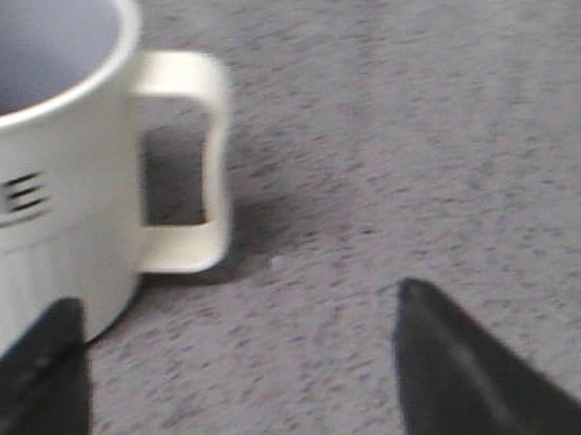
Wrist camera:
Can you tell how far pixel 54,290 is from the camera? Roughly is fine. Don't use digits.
Two hundred five millimetres

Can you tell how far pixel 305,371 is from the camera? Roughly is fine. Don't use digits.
Two hundred twenty-seven millimetres

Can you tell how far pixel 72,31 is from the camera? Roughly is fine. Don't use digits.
Two hundred twelve millimetres

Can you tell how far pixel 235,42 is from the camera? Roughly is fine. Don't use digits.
Three hundred forty-five millimetres

